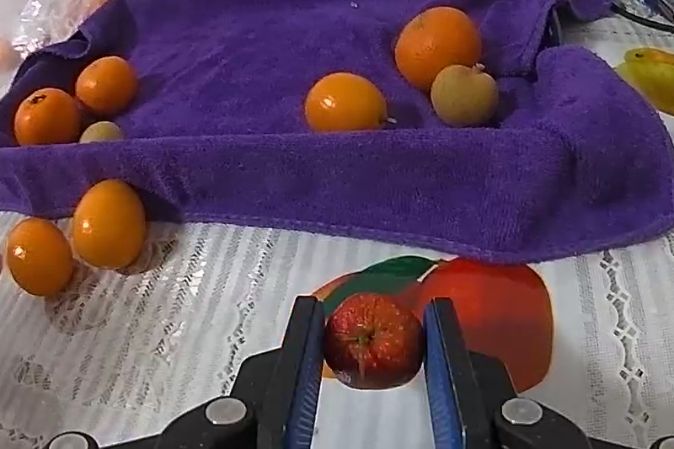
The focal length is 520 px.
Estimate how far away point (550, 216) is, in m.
0.160
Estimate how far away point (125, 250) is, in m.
0.186
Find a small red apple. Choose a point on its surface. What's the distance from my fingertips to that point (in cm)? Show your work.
Where the fingertips would meet: pixel (377, 323), depth: about 12.9 cm
Small red apple: pixel (373, 336), depth: about 10.8 cm
Forward = object depth - fingertip depth = 10.8 - 12.9 = -2.1 cm
Right of the fingertips: about -0.1 cm
Down from the fingertips: about -0.3 cm
Distance = sqrt(forward^2 + right^2 + down^2) = sqrt((-2.1)^2 + (-0.1)^2 + (-0.3)^2) = 2.1 cm
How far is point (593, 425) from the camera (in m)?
0.120
